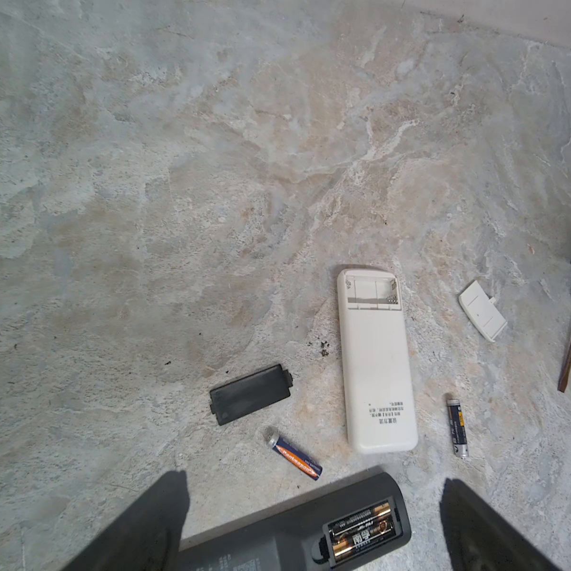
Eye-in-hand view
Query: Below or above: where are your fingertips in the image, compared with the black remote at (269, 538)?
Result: above
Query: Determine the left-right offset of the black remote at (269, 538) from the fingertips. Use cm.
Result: 2.6 left
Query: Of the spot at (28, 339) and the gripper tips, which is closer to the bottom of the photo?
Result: the gripper tips
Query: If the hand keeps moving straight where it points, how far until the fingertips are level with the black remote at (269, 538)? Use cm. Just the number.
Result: 5.6
